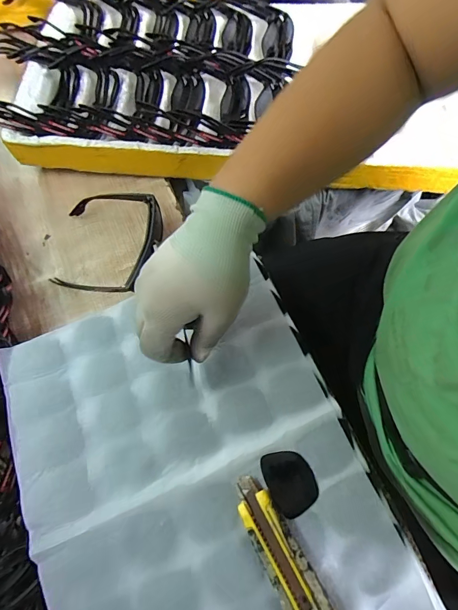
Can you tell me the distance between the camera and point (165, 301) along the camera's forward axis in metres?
0.27

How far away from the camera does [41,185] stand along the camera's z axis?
58.4 centimetres

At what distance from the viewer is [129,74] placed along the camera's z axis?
1.942 feet

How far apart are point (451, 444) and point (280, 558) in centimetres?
16.9

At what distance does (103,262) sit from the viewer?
1.733ft

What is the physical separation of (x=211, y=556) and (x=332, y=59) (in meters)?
0.43

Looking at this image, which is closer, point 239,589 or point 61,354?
point 239,589

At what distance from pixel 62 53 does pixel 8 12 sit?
214mm

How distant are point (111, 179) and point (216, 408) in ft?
1.35

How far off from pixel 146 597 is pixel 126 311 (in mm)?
266

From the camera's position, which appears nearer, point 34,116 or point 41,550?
point 41,550

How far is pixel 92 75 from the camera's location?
599 mm

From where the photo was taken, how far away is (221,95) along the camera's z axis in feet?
2.00

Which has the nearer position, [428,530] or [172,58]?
[428,530]

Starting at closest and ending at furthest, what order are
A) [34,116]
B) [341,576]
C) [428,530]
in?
[341,576]
[428,530]
[34,116]

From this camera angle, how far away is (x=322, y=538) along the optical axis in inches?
12.47

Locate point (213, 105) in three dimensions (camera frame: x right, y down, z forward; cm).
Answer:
(-2.7, -35.2, 63.7)

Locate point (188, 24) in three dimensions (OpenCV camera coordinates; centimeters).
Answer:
(-7.4, -51.4, 66.0)

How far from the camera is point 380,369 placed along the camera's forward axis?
0.34m

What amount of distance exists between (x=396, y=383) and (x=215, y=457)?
17.8 cm

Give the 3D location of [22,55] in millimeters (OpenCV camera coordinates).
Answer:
(-324, -392, 566)

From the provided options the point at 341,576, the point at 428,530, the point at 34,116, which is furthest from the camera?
the point at 34,116

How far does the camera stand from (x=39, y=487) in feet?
1.09
